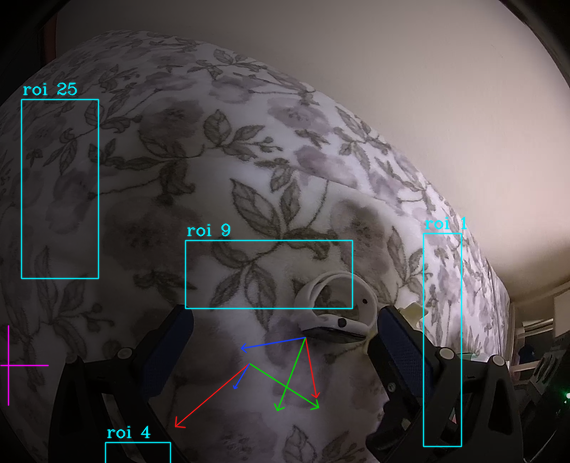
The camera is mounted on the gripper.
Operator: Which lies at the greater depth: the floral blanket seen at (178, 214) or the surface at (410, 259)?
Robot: the surface at (410, 259)
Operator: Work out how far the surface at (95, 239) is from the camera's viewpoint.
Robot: 10.4 cm
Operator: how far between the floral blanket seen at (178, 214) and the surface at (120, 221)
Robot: 4.3 cm
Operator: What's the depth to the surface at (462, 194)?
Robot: 27.2 cm
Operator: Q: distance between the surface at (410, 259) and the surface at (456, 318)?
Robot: 12.0 cm
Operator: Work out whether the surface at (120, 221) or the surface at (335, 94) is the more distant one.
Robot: the surface at (335, 94)
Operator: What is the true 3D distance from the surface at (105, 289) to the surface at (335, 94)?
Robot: 34.2 cm
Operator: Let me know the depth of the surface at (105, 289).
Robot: 9.9 cm
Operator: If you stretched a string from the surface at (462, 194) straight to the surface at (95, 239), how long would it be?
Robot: 46.3 cm
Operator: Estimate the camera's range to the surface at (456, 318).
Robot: 20.3 cm
